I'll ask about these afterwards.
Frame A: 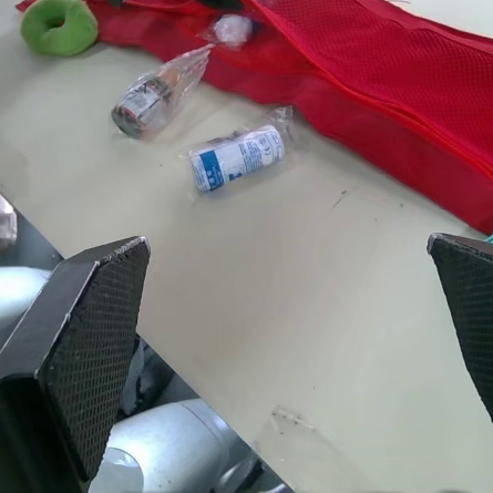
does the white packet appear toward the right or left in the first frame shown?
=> Left
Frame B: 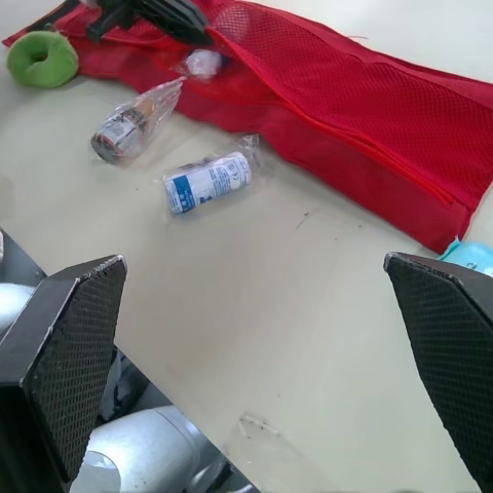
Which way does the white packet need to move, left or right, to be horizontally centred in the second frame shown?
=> Right
